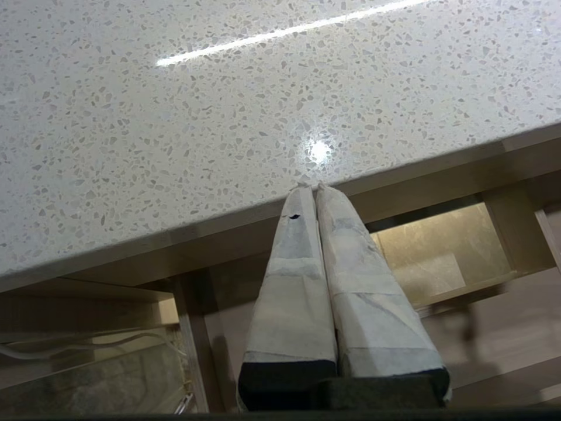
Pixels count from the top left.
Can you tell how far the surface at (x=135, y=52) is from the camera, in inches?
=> 9.7 inches
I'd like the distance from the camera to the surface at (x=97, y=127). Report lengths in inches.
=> 9.1 inches
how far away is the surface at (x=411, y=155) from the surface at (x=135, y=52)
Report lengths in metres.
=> 0.187 metres
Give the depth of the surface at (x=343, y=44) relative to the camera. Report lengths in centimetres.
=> 24.3 centimetres
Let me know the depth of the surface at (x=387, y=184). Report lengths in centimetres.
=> 24.2 centimetres
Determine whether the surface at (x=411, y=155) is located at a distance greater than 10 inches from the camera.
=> nope
